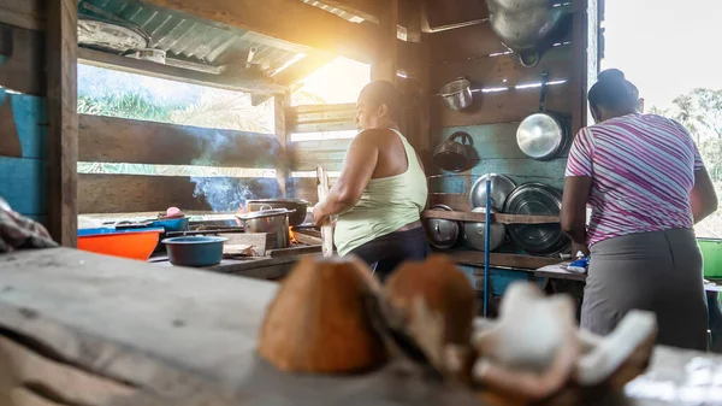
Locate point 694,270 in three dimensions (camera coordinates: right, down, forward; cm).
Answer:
(144, 29, 217)

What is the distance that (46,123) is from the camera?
2.38 metres

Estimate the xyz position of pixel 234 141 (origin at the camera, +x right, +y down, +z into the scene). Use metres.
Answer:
(-1.32, -0.64, 5.21)

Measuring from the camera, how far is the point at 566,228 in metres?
2.45

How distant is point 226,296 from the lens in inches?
41.0

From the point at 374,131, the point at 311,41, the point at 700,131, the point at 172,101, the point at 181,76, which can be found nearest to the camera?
the point at 374,131

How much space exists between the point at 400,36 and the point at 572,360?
5225mm

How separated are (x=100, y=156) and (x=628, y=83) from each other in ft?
12.8

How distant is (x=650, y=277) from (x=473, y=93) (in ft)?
10.3

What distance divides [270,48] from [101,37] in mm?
1623

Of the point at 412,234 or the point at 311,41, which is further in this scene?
the point at 311,41

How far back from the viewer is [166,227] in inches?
136

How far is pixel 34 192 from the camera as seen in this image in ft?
7.65

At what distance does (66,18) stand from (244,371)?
2424 mm

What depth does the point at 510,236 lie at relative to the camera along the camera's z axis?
4.71 m

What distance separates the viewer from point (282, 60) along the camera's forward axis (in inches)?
217

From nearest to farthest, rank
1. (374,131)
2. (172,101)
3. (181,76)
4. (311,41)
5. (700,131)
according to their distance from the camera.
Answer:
(374,131)
(311,41)
(181,76)
(700,131)
(172,101)

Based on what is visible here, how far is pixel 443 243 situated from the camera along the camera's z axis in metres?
5.00

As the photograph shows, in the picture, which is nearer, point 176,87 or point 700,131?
point 700,131

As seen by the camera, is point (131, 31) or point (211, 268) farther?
point (131, 31)

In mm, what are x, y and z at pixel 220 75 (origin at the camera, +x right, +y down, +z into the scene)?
(-1495, -1361, 5367)

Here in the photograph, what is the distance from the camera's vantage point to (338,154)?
564 cm

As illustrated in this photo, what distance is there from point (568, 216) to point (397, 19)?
3.18 m
